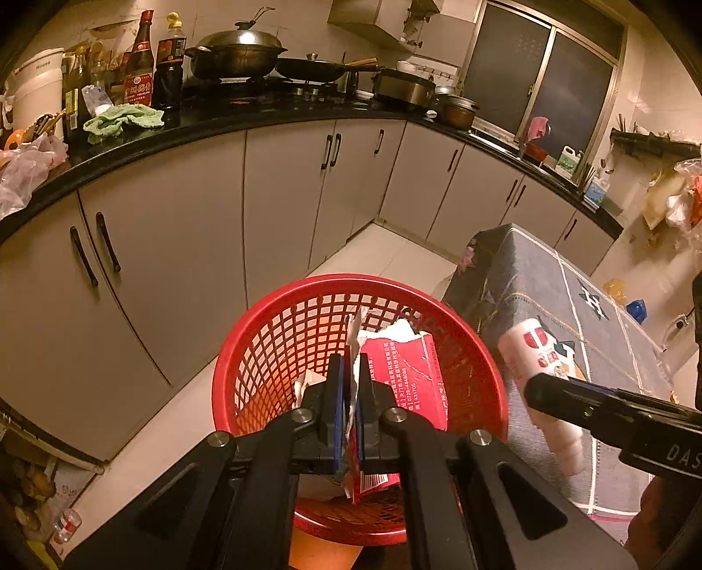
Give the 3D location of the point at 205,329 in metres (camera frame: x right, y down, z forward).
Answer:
(-0.436, 0.115, 0.731)

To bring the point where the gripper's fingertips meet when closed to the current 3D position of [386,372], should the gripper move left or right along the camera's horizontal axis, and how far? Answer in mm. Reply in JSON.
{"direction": "right", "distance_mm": 19}

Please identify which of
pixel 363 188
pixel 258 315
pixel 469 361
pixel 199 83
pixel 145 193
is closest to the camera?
pixel 258 315

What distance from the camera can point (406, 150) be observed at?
1379mm

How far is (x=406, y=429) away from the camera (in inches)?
2.76

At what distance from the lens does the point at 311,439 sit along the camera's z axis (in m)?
0.07

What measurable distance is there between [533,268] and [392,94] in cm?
137.0

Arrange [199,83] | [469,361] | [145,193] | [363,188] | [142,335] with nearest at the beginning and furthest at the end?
[469,361]
[145,193]
[142,335]
[199,83]
[363,188]

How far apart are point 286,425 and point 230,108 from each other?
0.67 meters

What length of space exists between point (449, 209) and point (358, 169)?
0.65 m

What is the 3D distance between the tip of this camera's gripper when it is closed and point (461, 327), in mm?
126

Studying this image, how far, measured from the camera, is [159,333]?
0.55 metres

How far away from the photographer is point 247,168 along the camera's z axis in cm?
57.0

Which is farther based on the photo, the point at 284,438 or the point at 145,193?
the point at 145,193

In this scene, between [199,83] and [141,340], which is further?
[199,83]

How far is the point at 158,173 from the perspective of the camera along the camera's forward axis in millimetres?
364

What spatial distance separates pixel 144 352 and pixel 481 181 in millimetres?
1632

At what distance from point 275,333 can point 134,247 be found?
40.7 centimetres

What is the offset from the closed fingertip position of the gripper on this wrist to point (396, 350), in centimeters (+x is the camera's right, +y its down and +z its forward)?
(2.5, -0.4, 0.7)

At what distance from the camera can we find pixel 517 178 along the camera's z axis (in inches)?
45.06

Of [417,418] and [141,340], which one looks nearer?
[417,418]

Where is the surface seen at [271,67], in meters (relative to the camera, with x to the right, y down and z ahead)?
(-0.248, -0.720, 0.618)

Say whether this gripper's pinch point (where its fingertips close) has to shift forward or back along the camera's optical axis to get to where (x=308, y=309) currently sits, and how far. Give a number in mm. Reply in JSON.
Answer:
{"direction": "forward", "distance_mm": 96}

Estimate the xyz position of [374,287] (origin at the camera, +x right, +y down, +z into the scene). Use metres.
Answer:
(0.023, -0.003, 0.236)

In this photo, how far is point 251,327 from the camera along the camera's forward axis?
18.0 centimetres

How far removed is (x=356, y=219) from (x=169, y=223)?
1.09 m

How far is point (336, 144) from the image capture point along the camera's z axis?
2.807 ft
